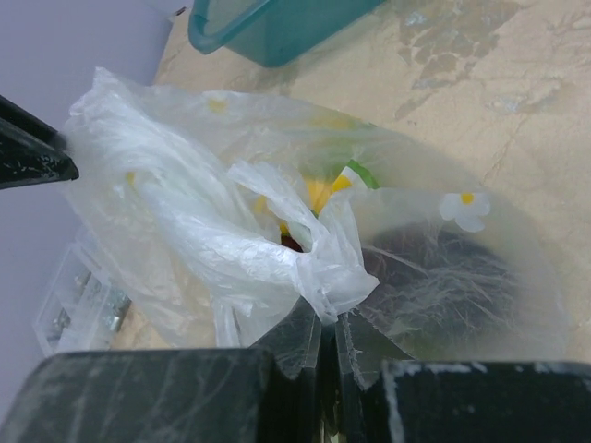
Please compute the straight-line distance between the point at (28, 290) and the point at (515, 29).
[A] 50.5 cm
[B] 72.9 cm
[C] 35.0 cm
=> B
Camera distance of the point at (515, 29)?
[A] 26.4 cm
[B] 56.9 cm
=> A
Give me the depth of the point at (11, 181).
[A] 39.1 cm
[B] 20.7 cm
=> B
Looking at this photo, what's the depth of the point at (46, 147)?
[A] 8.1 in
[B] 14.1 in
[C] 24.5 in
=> A
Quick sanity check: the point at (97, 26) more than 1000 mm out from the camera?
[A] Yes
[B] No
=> B
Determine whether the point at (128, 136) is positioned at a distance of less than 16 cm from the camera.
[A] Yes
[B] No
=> B
